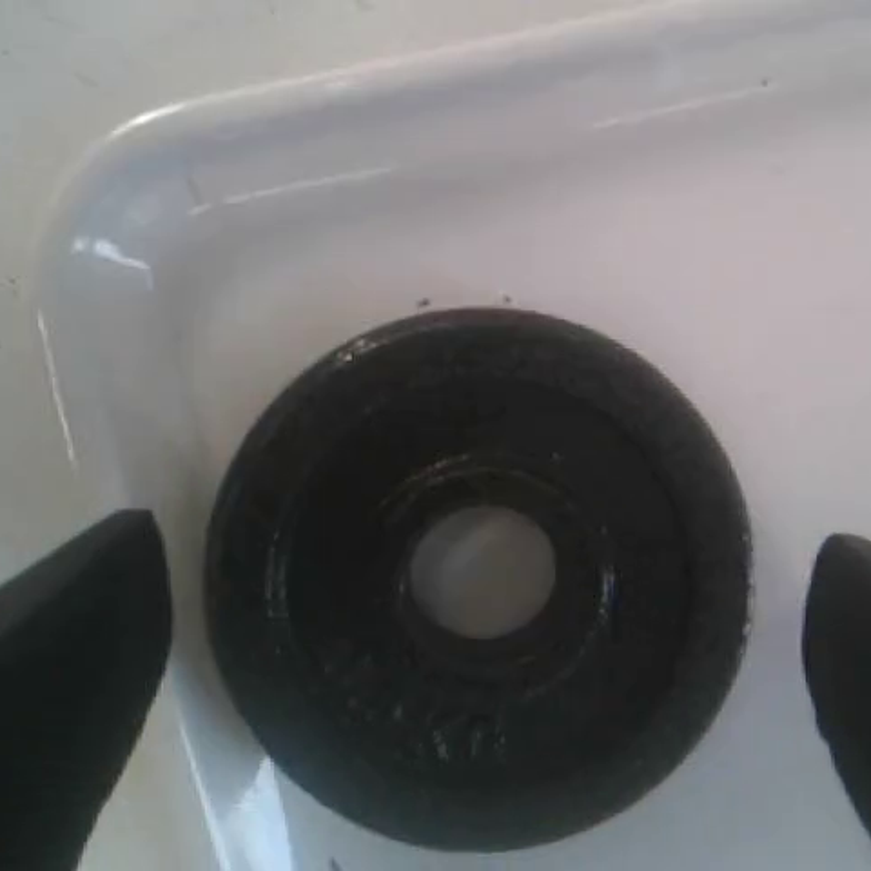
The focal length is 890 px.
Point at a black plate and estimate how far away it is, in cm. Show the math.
Location: (479, 572)
Edges: (207, 580), (746, 580)
Span in pixels = 746 - 207 = 539 px
Actual span ~ 8.3 cm
Depth = focal length * actual span / span in pixels = 890 * 8.3 / 539 = 13.7 cm
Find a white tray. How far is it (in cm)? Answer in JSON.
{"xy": [381, 127], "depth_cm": 15.0}
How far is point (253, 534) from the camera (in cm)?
13.6
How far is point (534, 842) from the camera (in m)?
0.140
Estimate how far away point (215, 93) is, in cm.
14.8
